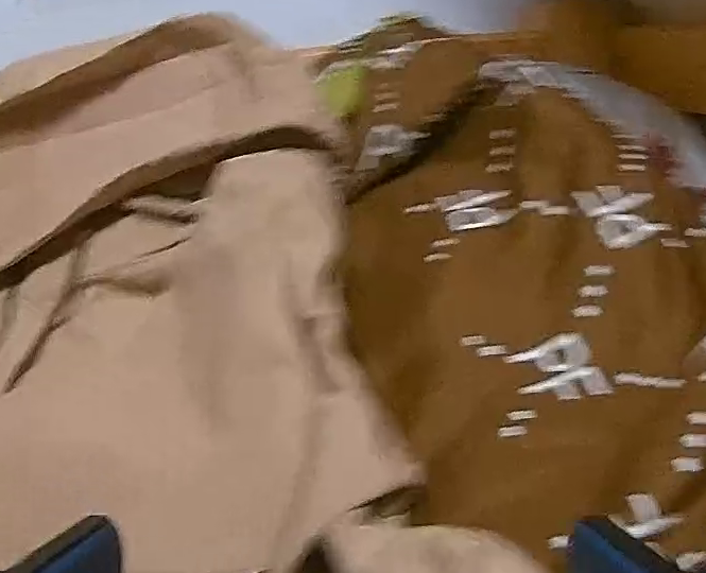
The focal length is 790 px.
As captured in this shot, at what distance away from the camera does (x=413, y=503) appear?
255 millimetres

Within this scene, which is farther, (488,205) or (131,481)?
(488,205)

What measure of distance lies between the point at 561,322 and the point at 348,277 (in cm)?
11.0

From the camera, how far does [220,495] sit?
10.76 inches

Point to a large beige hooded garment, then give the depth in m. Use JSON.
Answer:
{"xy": [147, 347], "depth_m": 0.344}

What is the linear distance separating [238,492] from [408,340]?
9.4 cm

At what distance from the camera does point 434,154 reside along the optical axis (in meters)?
0.406

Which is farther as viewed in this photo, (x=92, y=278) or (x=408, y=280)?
(x=92, y=278)

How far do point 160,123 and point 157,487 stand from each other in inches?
10.19

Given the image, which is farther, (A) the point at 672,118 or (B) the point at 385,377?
(A) the point at 672,118

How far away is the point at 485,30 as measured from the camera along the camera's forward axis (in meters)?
0.628

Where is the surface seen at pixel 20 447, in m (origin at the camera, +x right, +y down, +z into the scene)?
(-0.135, 0.064, 0.299)

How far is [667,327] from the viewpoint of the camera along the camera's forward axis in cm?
28.0

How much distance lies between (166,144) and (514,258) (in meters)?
0.225

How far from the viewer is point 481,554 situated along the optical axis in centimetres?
18.5

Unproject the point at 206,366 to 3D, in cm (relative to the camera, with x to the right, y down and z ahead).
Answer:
(-6.1, 3.3, 32.5)

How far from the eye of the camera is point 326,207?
374 millimetres

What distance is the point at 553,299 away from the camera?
309mm
